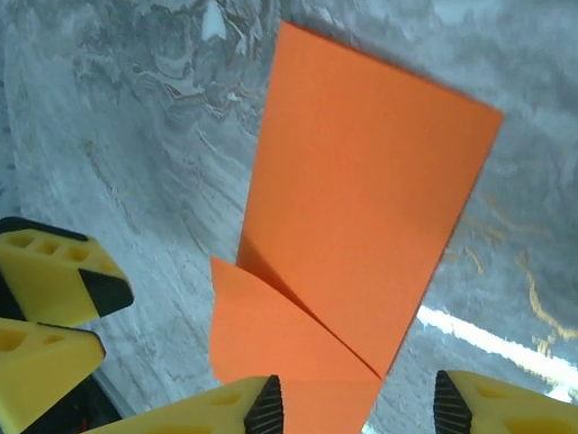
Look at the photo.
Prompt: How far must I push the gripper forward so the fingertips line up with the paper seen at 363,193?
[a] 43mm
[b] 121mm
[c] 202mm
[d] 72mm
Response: [d]

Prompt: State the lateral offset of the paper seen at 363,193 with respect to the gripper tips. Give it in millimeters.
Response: right 3mm

